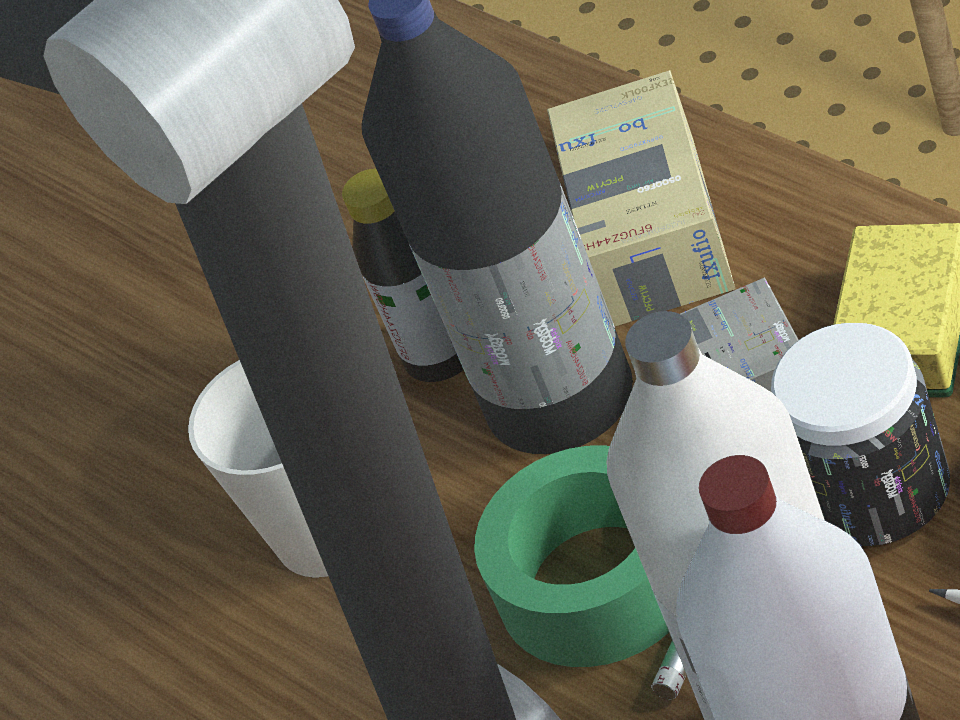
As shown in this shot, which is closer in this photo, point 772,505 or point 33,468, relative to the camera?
point 772,505

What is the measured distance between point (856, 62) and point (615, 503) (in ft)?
4.849

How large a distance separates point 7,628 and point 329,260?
2.270ft

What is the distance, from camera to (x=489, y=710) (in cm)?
146.9

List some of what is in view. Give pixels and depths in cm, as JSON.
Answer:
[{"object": "box", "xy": [640, 198], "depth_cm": 183.2}, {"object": "jar", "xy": [864, 430], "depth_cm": 162.6}]

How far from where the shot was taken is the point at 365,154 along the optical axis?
2019 mm

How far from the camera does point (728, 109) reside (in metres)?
3.145

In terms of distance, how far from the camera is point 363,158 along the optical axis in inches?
79.40

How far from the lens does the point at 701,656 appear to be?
138.0cm

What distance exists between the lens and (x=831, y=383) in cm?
164.6

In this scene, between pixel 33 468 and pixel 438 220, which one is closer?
pixel 438 220

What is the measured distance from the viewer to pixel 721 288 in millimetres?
1845

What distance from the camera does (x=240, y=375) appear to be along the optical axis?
177.0 centimetres

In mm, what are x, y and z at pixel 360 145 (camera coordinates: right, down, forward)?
(-76, -136, 2026)

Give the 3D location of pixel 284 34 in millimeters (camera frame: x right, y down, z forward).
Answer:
(-68, -113, 1110)

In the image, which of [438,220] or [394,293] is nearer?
[438,220]

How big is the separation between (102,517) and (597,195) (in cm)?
34.6

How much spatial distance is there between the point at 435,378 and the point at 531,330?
0.482 feet
